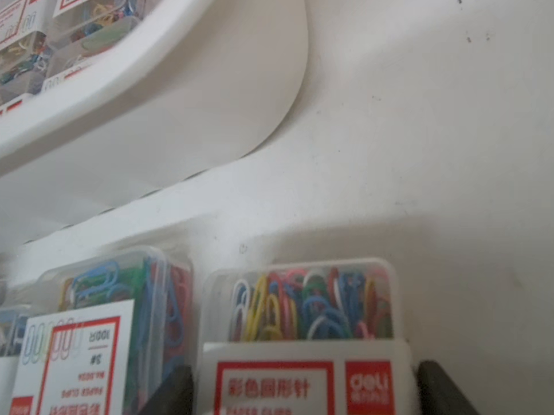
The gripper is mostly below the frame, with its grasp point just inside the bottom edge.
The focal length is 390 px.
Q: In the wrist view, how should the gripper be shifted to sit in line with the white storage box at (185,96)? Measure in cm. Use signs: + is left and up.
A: 3, 6
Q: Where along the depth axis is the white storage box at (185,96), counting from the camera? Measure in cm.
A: 11
